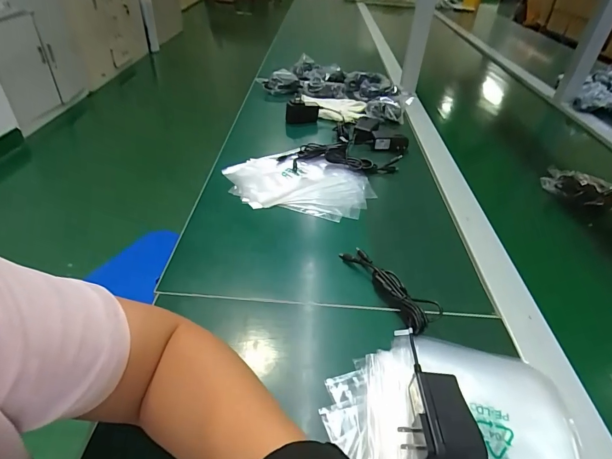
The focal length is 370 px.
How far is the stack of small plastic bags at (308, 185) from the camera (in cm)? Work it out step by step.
Opposite edges: (221, 171), (377, 196)
Real span ≈ 26.7 cm
Apparent span = √((377 − 221)² + (196 − 171)²) = 158 px
Depth = focal length × real span / apparent span = 370 × 26.7 / 158 = 62.5 cm
